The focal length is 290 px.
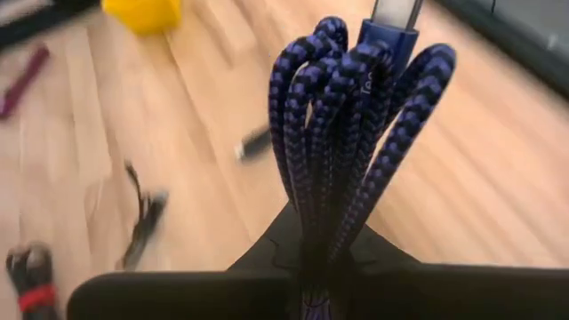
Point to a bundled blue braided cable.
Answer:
(350,133)

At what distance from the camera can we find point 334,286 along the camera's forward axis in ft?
0.254

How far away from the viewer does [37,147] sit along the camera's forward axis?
0.445m

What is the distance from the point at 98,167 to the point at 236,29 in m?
0.303

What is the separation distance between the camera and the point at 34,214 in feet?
1.273

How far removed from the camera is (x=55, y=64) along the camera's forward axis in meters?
0.533

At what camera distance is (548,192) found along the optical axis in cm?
28.5

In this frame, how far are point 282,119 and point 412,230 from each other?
0.270 meters

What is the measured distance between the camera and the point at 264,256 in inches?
2.48

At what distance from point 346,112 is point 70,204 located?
442 mm

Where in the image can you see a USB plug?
(390, 21)

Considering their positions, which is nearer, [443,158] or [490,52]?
[443,158]

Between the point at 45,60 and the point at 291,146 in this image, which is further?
the point at 45,60

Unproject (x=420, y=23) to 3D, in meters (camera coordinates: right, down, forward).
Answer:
(0.199, -0.200, 0.413)

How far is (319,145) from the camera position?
0.233 ft

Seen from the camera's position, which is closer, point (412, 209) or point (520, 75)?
point (412, 209)

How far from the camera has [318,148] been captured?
7.1 cm

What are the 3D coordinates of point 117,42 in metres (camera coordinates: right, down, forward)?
(-0.305, -0.221, 0.528)

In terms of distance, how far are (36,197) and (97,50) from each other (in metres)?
0.287
